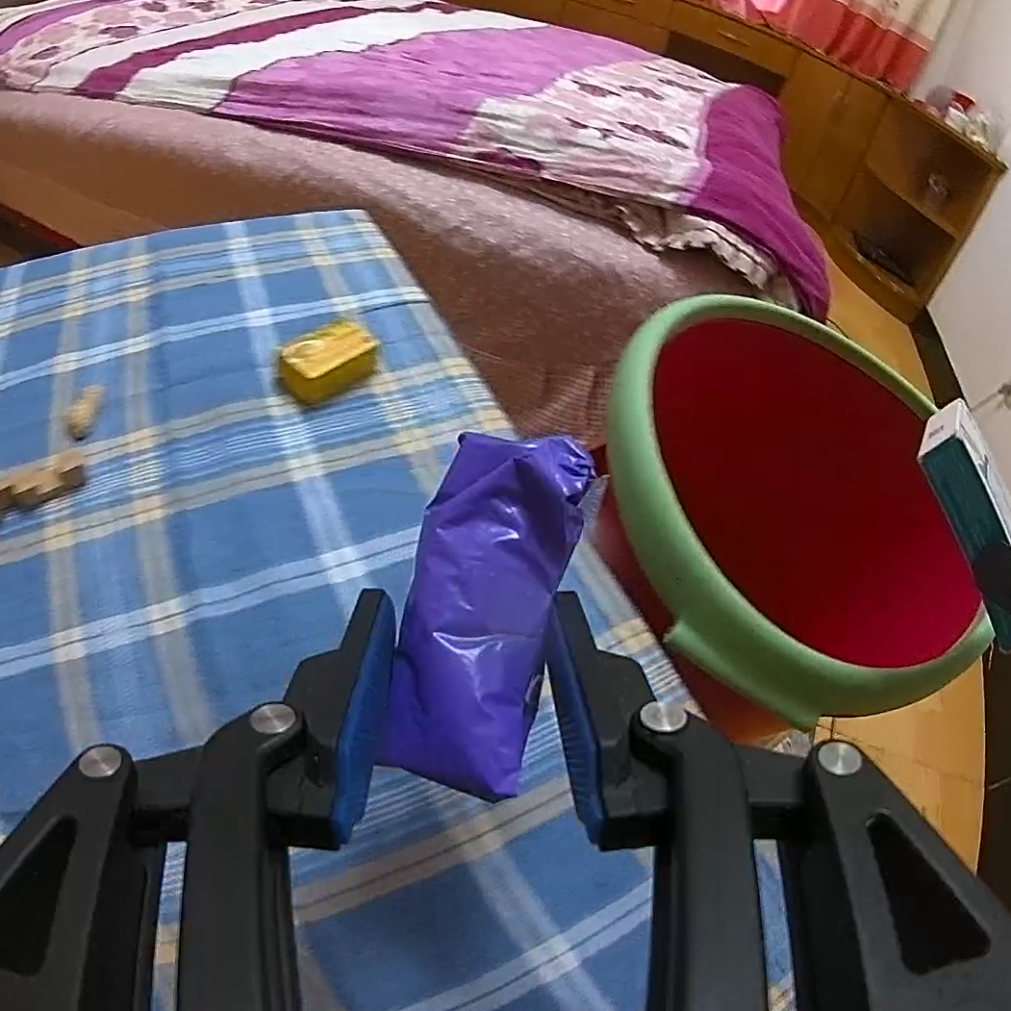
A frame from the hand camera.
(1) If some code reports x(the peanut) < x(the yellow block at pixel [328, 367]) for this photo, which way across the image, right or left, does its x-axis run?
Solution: right
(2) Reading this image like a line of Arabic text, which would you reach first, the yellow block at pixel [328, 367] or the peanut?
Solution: the yellow block
